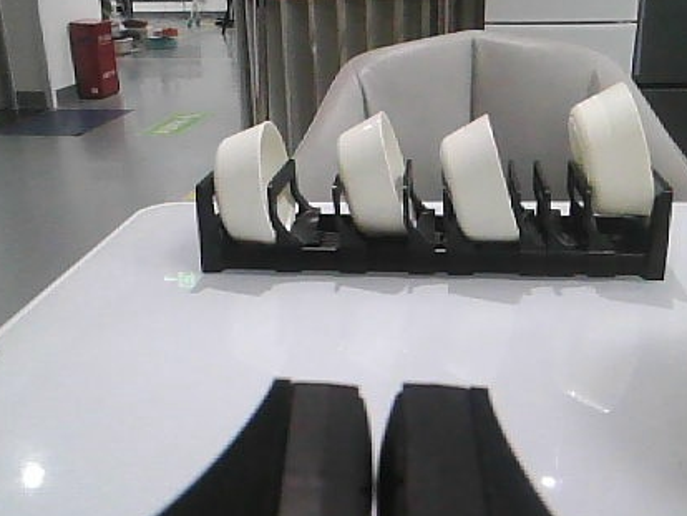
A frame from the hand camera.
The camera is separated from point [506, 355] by 0.566 m.
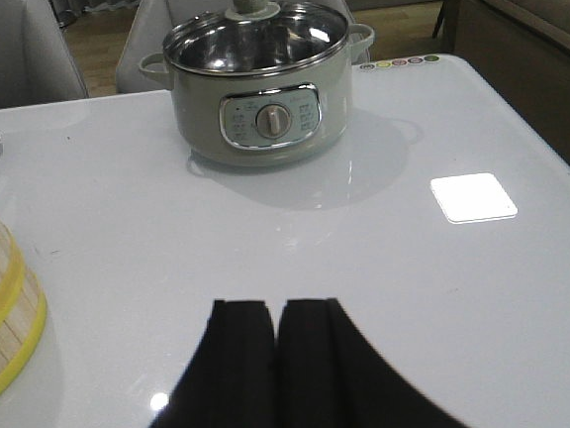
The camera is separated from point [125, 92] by 0.882 m.
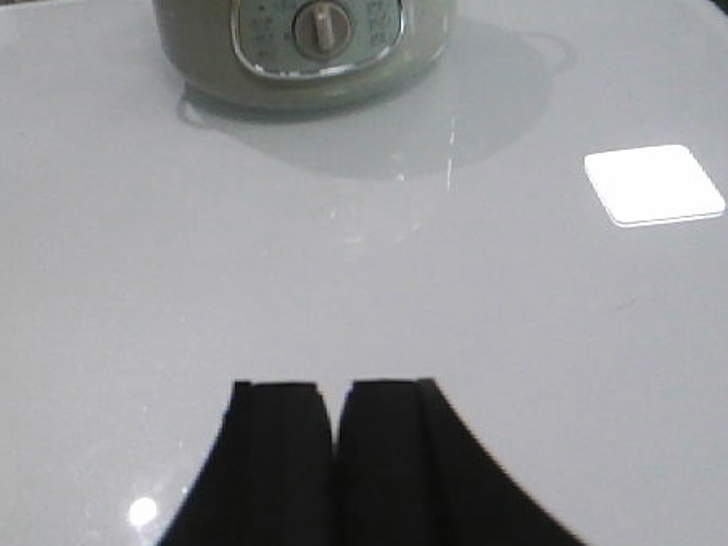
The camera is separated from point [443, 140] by 0.571 m.
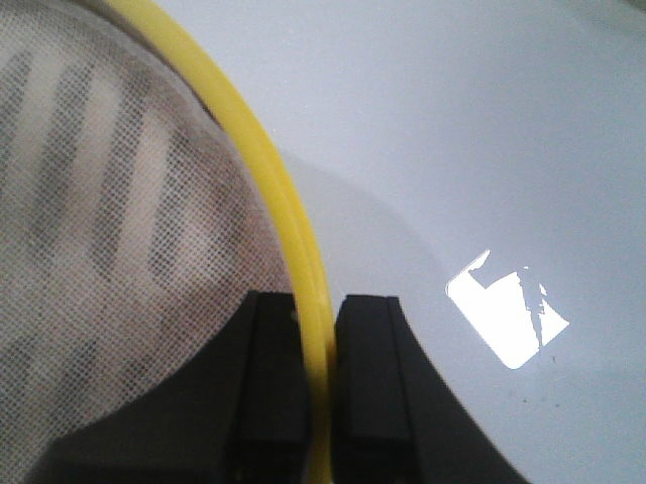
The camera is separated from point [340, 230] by 0.227 m.
